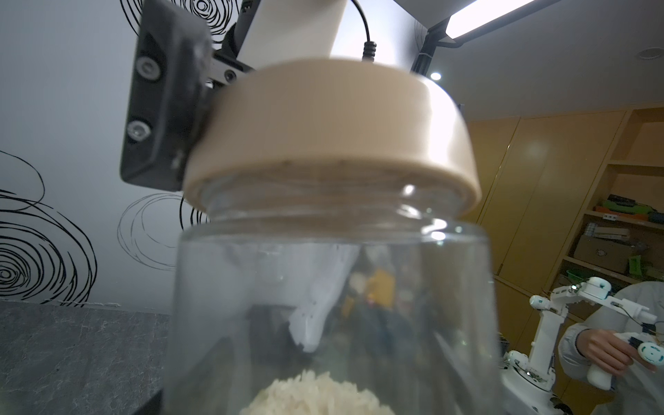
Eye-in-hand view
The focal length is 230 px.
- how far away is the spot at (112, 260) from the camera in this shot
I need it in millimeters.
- I'd say 558 mm.
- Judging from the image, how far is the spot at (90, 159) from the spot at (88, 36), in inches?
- roughly 8.9 in
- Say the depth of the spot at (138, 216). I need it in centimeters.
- 55.6 cm, roughly.
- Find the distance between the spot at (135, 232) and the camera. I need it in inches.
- 22.1 in.
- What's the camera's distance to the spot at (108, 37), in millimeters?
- That's 466 mm.
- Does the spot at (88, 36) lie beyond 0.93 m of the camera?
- No
